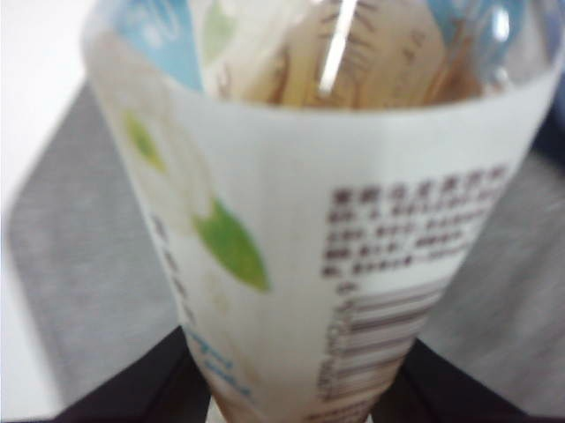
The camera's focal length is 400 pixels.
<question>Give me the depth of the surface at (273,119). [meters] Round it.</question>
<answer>about 0.11 m</answer>
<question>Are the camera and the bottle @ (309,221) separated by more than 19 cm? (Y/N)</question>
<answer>N</answer>
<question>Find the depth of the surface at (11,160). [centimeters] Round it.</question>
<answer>about 62 cm</answer>
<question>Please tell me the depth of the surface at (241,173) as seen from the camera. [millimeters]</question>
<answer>about 113 mm</answer>
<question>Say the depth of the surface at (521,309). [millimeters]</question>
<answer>about 262 mm</answer>
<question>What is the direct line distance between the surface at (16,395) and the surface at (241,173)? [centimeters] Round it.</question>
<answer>about 70 cm</answer>
